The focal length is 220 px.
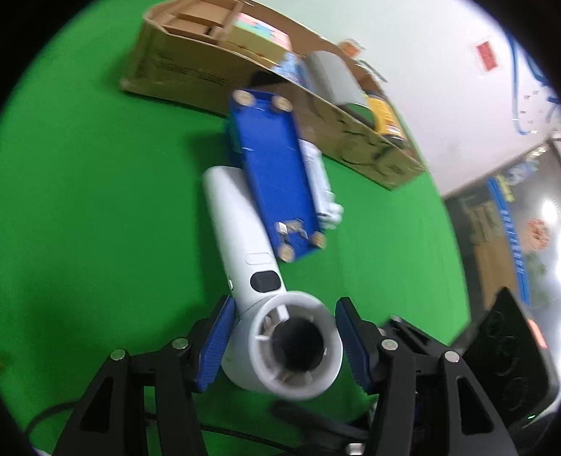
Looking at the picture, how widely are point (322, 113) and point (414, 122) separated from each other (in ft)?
4.39

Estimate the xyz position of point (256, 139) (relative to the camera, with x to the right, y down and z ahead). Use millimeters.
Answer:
(-18, -64, 153)

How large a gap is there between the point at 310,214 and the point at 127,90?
207mm

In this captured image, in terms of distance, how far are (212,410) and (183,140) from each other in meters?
0.21

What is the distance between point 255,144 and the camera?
15.2 cm

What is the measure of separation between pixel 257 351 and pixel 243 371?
0.060 feet

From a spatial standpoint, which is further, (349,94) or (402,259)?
(402,259)

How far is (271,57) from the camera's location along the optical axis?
0.14 m

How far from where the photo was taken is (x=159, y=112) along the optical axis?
16.3 cm

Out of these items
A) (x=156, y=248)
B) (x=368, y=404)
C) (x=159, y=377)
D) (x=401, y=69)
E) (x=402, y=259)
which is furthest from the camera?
(x=401, y=69)

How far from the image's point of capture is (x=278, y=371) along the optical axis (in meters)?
0.09

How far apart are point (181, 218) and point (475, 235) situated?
2.54 meters

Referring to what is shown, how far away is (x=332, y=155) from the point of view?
0.27 metres

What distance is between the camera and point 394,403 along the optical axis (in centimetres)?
4.0

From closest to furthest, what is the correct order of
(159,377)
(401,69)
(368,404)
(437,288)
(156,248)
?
(159,377)
(156,248)
(368,404)
(437,288)
(401,69)

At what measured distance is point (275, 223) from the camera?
0.15 metres

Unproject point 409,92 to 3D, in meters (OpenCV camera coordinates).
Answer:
(0.705, -0.762, 0.916)

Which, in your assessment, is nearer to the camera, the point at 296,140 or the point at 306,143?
the point at 296,140

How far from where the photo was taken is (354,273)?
22.4 centimetres

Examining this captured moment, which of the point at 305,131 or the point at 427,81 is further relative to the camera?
the point at 427,81

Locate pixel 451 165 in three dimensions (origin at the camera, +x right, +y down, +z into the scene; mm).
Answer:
(1463, -566, 1460)

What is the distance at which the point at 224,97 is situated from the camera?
17.3 cm

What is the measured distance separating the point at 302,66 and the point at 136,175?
0.27 m
